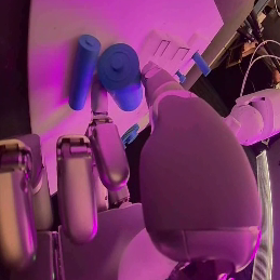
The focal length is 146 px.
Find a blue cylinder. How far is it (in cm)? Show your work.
Location: (84, 71)
Endpoints: (76, 110), (91, 36)
Apparent size = sqrt((91 - 76)^2 + (110 - 36)^2) = 76 px
Actual size: about 5.0 cm
Distance from the camera = focal length * actual size / apparent size = 146 * 5.0 / 76 = 9.6 cm
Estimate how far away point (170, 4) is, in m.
0.12
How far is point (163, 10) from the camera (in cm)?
11.8
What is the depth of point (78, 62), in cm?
8.5
